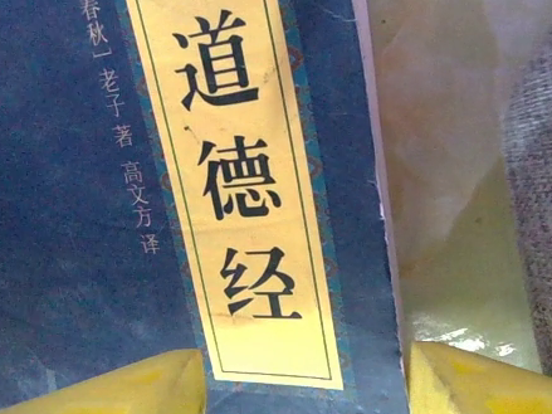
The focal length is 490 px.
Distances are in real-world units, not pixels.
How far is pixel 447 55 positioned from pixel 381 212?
31mm

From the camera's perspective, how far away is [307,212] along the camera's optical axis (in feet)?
0.317

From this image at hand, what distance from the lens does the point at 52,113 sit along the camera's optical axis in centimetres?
10.9

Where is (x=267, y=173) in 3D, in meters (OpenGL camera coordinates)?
(-0.002, 0.007, -0.097)

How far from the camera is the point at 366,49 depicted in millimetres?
87

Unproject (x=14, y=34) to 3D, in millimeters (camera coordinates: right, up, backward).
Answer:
(-57, 37, -106)

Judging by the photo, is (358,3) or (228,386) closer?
(358,3)

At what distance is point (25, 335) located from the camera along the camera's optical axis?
5.22 inches

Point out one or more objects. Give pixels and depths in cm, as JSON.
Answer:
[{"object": "book", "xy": [142, 164], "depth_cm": 10.5}]

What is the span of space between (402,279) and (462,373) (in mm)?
28

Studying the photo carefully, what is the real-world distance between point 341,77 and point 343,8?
0.47 inches

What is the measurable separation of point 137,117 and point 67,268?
0.044m

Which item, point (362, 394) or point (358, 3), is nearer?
point (358, 3)

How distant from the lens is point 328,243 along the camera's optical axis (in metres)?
0.098

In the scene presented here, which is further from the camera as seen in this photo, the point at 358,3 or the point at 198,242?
the point at 198,242

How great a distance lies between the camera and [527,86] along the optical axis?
0.264 feet

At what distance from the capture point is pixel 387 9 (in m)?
0.088

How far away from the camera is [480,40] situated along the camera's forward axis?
0.085 meters
